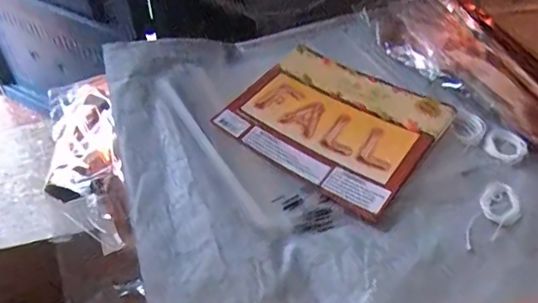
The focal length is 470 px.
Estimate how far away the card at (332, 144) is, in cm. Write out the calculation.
Edge pixels: (265, 72), (414, 169)
True size ≈ 18.2 cm
Size in pixels = √((414 - 265)² + (169 - 72)²) = 178 px
Distance = focal length · true size / size in pixels = 470 · 18.2 / 178 = 48.1 cm
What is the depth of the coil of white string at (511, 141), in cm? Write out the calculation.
Edge pixels: (485, 136), (526, 154)
True size ≈ 4.3 cm
Size in pixels = √((526 - 485)² + (154 - 136)²) = 45 px
Distance = focal length · true size / size in pixels = 470 · 4.3 / 45 = 44.9 cm
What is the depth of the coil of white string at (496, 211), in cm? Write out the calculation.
Edge pixels: (502, 182), (470, 251)
True size ≈ 6.5 cm
Size in pixels = √((502 - 470)² + (251 - 182)²) = 76 px
Distance = focal length · true size / size in pixels = 470 · 6.5 / 76 = 40.2 cm
